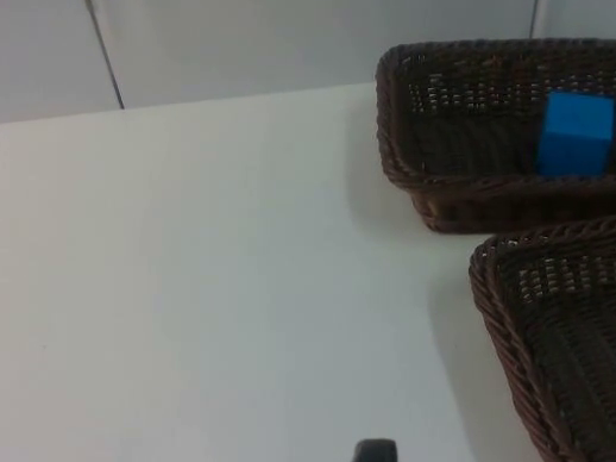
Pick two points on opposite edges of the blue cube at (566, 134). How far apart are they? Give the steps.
True span ≈ 5.1 cm
Opposite edges: (542, 132), (612, 139)
Apparent span = sqrt((612 - 542)^2 + (139 - 132)^2) = 70 px
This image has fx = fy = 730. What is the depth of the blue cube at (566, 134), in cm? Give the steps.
Depth = focal length * true span / apparent span = 730 * 5.1 / 70 = 53.2 cm
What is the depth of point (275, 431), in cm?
45.9
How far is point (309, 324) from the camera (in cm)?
51.6
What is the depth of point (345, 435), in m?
0.46
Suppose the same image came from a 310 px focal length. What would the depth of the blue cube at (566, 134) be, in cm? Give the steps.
Depth = focal length * true span / apparent span = 310 * 5.1 / 70 = 22.6 cm
